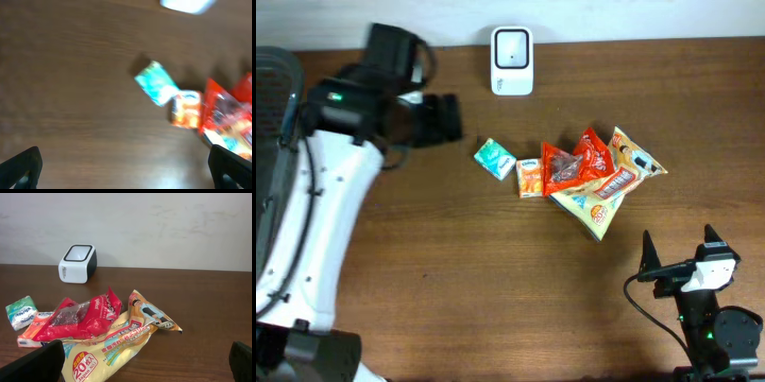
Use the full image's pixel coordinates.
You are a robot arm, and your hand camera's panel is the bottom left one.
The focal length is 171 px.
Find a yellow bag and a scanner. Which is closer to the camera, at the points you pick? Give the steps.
Yellow bag: at (116, 345), depth ≈ 25.2 cm
Scanner: at (78, 264), depth ≈ 49.7 cm
Comparison: 25.2 < 49.7
Closer to the camera: yellow bag
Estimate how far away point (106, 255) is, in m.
0.616
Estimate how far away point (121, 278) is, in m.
0.553
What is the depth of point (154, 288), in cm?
49.5
